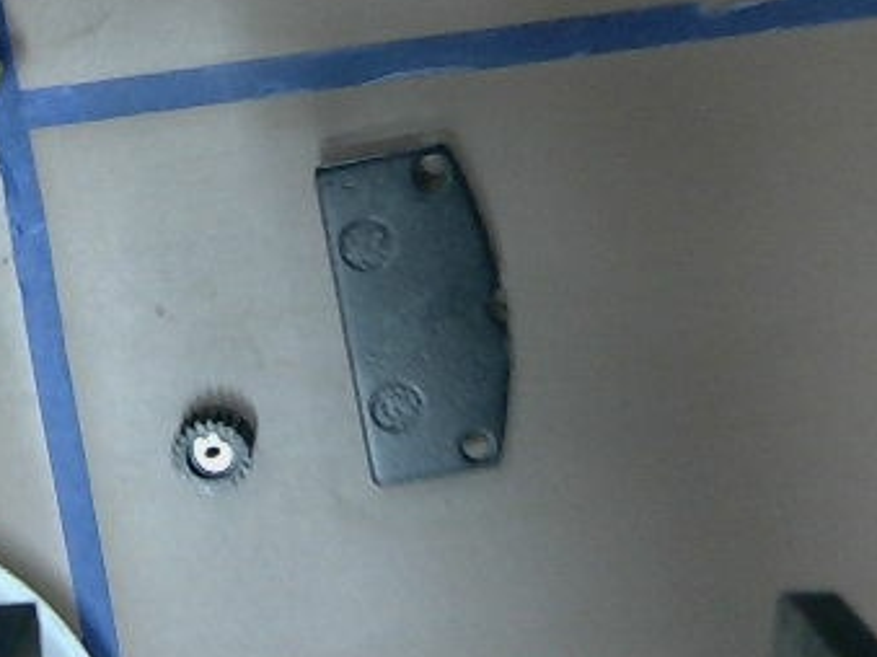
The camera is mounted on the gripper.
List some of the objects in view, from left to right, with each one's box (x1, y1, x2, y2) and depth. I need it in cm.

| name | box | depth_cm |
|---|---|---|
| small black gear | [173, 409, 254, 489] | 36.0 |
| black rectangular plate | [316, 145, 510, 484] | 33.3 |

